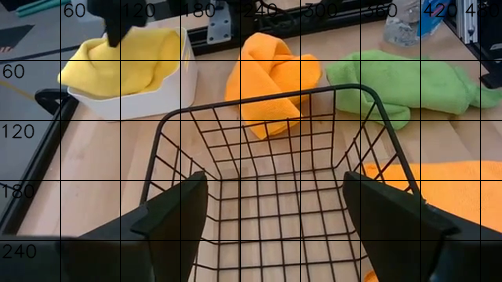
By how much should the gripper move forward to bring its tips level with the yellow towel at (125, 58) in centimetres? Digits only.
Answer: 35.7
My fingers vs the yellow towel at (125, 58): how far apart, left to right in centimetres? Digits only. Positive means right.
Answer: -22.9
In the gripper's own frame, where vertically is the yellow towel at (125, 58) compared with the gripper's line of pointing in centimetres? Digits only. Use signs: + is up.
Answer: +4.6
